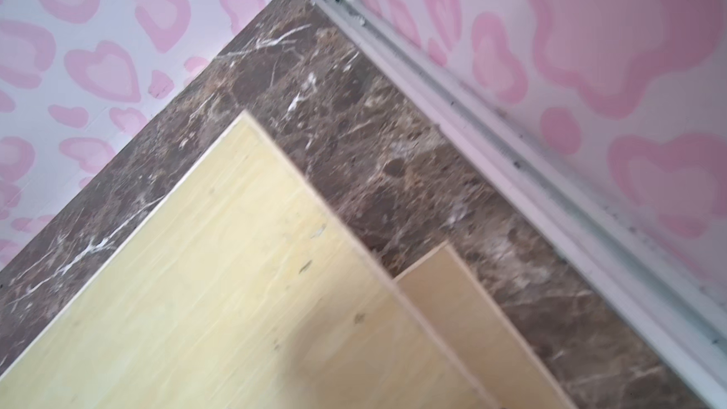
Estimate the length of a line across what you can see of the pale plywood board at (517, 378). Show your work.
Real size: about 2.8 cm
Edges: (494, 398), (540, 361)
Apparent size = sqrt((540 - 494)^2 + (398 - 361)^2) = 59 px
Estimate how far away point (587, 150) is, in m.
0.181
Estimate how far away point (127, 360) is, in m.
0.158
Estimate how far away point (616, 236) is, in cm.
18.1
